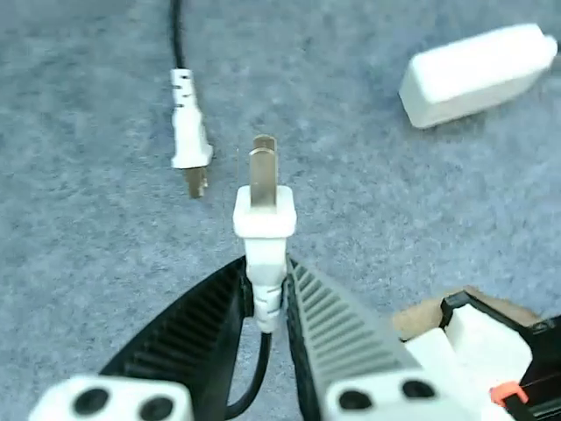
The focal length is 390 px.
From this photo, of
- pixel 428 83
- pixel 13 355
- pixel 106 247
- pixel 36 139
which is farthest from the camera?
pixel 13 355

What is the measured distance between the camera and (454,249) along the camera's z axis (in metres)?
0.218

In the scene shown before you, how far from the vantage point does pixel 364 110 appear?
178 millimetres

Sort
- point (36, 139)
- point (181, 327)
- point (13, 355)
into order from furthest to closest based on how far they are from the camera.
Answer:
point (13, 355) → point (36, 139) → point (181, 327)

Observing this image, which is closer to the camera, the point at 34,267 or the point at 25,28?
the point at 25,28

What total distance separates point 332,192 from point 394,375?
0.412 ft

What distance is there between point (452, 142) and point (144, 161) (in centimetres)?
14.5

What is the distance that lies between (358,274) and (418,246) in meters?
0.036

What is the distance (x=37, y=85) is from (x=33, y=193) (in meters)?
0.052

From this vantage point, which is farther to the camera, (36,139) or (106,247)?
(106,247)

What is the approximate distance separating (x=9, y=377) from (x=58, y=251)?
10.9 centimetres

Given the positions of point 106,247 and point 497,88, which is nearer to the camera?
point 497,88

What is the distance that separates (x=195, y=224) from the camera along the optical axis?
0.201 meters

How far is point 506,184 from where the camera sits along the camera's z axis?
200 mm

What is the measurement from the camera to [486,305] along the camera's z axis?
233 mm

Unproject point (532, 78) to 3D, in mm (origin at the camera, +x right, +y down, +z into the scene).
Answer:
(100, -53, 157)

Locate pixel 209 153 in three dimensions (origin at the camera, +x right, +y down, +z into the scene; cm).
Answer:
(-3.1, -2.6, 17.1)

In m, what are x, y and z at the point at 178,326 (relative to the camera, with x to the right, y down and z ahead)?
(-0.025, 0.028, 0.096)

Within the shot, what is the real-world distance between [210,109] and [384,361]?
12.9cm

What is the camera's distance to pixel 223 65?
0.544 ft

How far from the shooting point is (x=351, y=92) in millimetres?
174

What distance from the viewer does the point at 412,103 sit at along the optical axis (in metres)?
0.167

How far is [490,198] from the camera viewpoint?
20.3cm
